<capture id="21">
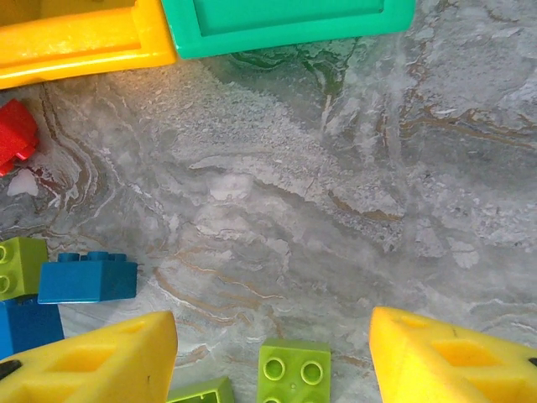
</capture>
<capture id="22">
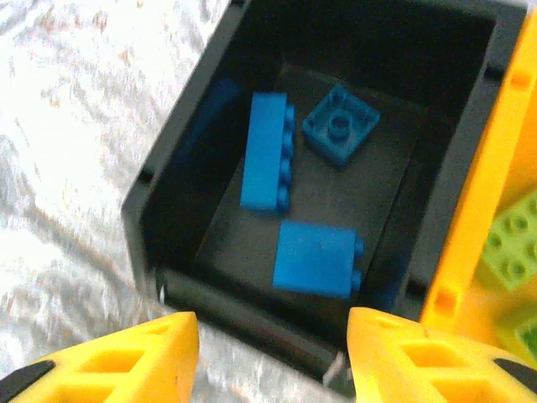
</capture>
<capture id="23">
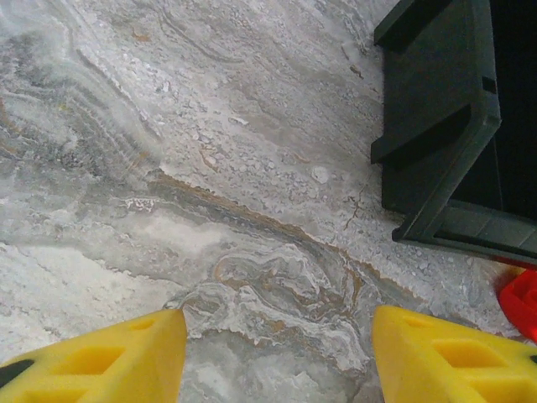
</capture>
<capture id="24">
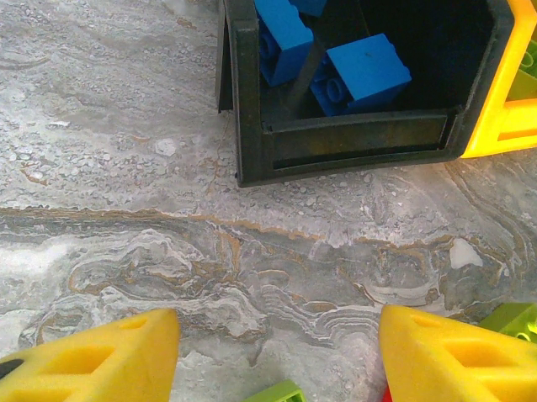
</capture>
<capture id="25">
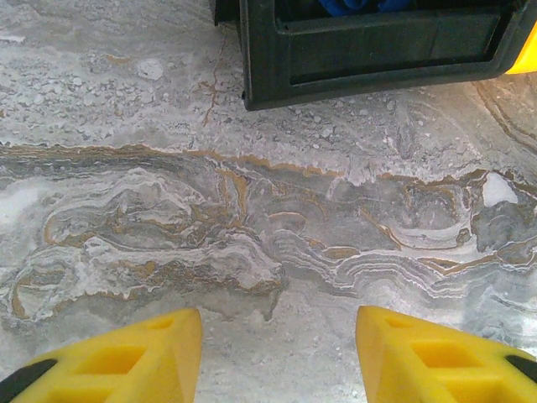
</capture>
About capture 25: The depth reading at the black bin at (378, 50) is 4.8 inches.
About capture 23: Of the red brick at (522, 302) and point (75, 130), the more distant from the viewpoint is the red brick at (522, 302).
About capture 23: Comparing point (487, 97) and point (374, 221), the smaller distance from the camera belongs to point (487, 97).
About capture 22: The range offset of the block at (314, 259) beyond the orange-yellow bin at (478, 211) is 1.9 inches.
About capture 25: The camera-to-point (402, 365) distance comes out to 2.4 inches.
